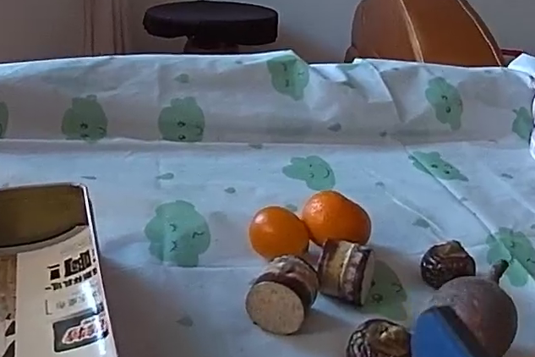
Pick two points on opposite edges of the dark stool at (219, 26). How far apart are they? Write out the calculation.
True size ≈ 56.9 cm
Edge pixels: (144, 26), (277, 26)
Size in the image = 277 − 144 = 133 px
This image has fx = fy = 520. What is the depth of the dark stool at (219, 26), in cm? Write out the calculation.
Distance = focal length × true size ÷ size in the image = 520 × 56.9 ÷ 133 = 222.5 cm
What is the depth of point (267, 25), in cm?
212.9
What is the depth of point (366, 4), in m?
1.895
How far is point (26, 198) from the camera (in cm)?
30.8
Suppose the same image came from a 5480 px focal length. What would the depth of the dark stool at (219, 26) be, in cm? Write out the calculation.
Distance = focal length × true size ÷ size in the image = 5480 × 56.9 ÷ 133 = 2344.5 cm
